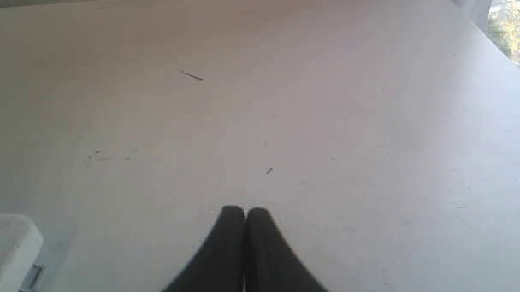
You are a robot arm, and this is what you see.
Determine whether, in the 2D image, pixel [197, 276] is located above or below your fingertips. below
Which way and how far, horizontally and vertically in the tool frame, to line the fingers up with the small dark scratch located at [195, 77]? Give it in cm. left by 5.0, then down by 4.3
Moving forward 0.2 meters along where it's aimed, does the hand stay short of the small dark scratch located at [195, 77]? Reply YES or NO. YES
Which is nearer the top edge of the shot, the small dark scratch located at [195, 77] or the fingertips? the small dark scratch located at [195, 77]
